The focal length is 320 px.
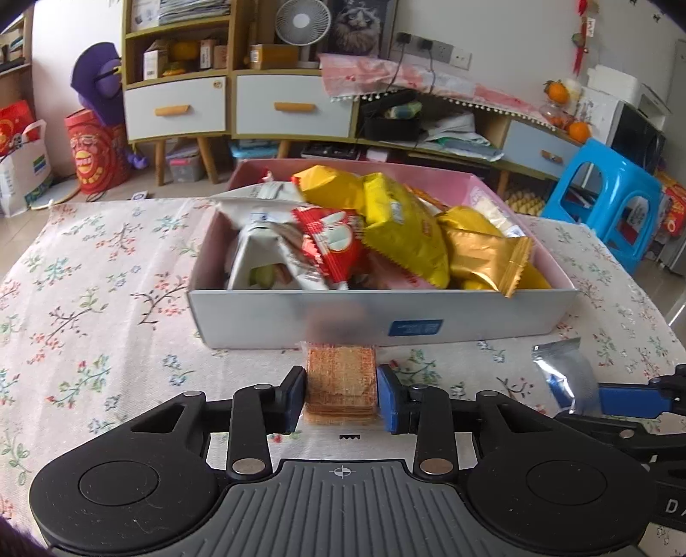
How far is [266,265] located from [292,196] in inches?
2.31

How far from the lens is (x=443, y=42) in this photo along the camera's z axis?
915 mm

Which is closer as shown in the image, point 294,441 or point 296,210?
point 294,441

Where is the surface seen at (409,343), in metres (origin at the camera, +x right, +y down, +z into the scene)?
(0.040, 0.030, 0.194)

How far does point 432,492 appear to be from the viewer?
0.051 meters

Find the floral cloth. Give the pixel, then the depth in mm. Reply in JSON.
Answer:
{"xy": [99, 300], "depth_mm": 193}

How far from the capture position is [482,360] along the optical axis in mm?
192

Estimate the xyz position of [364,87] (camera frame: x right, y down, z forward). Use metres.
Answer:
(0.061, -0.630, 0.818)

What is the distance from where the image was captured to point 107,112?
30.00 inches

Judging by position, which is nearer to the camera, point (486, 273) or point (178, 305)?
point (486, 273)

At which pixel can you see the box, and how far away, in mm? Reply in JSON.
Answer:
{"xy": [257, 317], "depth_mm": 163}

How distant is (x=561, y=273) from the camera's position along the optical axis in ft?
0.658

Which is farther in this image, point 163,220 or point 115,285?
point 163,220

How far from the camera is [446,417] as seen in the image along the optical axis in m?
0.080

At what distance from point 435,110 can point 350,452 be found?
1.141m

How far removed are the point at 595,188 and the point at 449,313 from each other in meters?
1.481

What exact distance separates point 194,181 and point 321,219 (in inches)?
42.48

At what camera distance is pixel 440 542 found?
1.52 inches

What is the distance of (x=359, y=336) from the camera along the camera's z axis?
0.182 meters
